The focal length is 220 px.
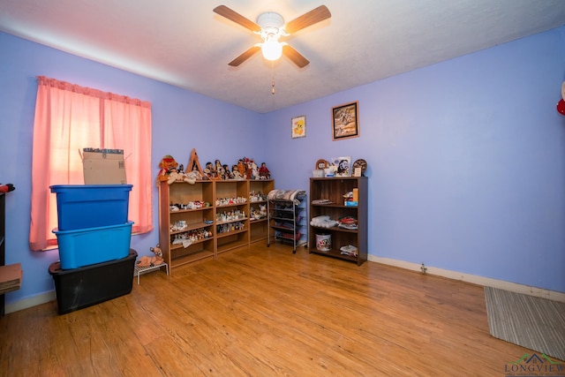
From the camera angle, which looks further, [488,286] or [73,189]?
[488,286]

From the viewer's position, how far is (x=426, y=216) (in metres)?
2.85

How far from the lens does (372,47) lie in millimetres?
2359

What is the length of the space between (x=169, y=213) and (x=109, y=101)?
149cm

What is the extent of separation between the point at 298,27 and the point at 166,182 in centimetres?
239

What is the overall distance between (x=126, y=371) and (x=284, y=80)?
336 cm

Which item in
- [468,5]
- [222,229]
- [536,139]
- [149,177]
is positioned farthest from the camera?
[222,229]

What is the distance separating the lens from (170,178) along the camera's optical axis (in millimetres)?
2926

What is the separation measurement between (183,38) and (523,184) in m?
3.72

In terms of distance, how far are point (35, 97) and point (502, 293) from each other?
513 centimetres

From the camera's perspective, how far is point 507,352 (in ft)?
5.03

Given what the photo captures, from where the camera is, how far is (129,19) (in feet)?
6.27

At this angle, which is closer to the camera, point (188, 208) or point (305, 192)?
point (188, 208)

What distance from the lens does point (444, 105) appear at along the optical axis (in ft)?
8.81

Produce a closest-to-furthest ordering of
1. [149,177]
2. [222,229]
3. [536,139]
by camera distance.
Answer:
[536,139], [149,177], [222,229]

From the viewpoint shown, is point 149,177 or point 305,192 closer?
point 149,177

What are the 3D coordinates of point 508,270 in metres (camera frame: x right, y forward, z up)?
(2.39, 2.35, -0.87)

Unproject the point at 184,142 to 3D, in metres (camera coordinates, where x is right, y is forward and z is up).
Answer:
(-1.50, 3.42, 0.71)

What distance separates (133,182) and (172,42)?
1.69m

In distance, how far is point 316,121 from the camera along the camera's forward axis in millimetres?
3883

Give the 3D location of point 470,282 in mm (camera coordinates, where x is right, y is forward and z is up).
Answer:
(2152, 2547, -1073)

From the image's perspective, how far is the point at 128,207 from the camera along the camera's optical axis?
2521mm

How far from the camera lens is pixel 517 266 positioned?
2.30 meters
